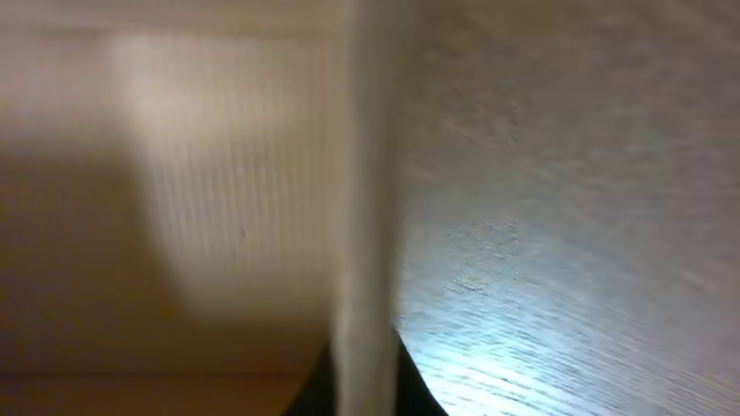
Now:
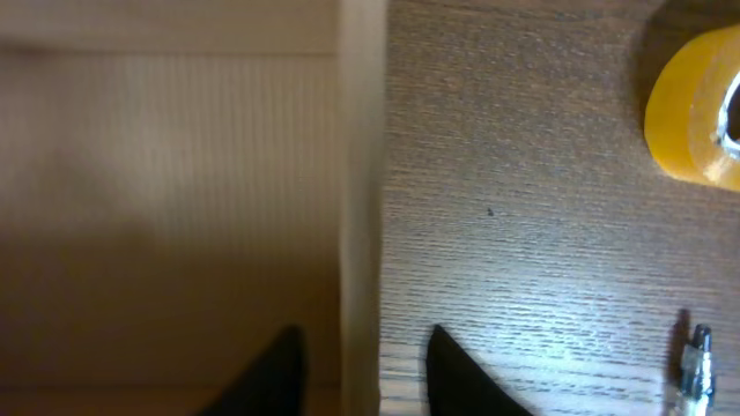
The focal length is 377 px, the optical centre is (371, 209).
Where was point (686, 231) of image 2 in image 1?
out of view
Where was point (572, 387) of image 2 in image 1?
out of view
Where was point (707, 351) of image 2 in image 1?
out of view
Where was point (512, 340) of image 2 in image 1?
out of view
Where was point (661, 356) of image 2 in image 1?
out of view
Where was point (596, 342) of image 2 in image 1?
out of view
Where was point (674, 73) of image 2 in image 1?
out of view
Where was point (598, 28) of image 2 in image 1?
out of view
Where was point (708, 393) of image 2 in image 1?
out of view
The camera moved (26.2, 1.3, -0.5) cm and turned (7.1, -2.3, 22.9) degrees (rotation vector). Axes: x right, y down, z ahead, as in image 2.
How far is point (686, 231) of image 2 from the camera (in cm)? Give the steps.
Match in image 1: out of view, so can't triangulate
Estimated depth ≈ 15.1 cm
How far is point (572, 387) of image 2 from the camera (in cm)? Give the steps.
Match in image 1: out of view, so can't triangulate
Estimated depth ≈ 16.6 cm
